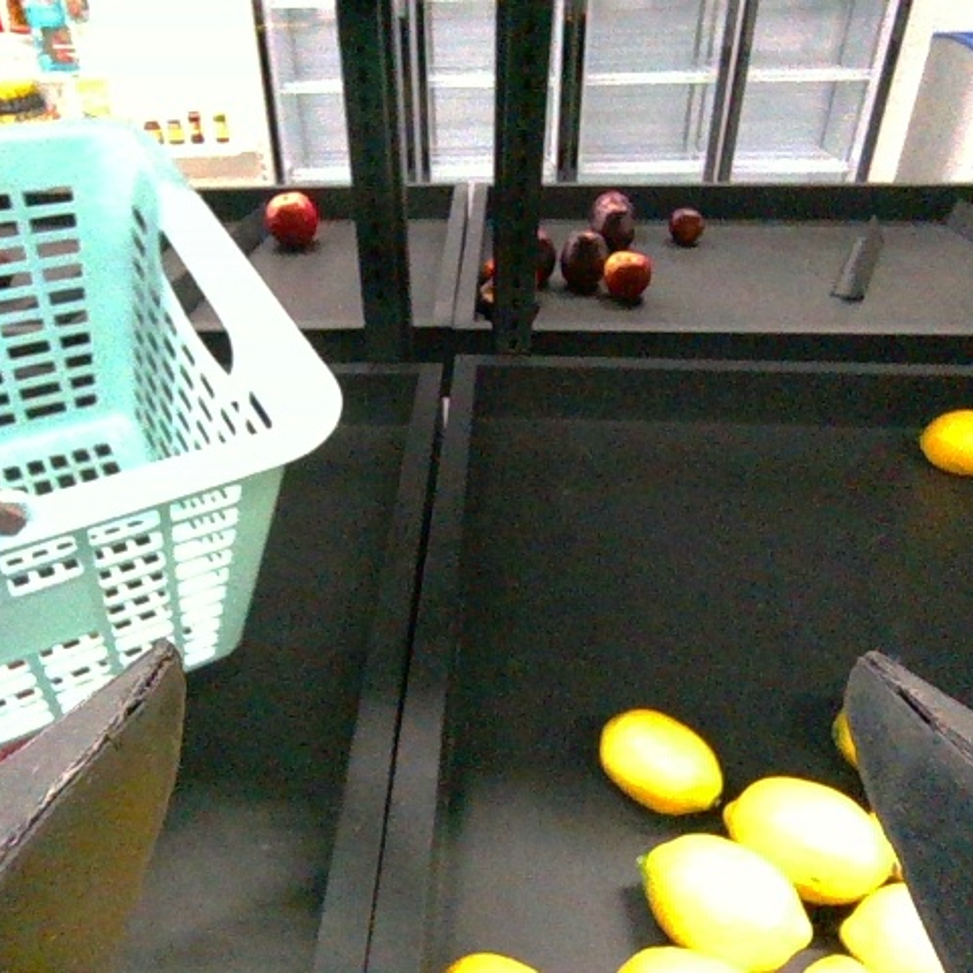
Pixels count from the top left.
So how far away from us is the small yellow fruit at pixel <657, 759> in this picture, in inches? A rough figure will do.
20 inches

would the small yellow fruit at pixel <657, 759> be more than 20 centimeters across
No

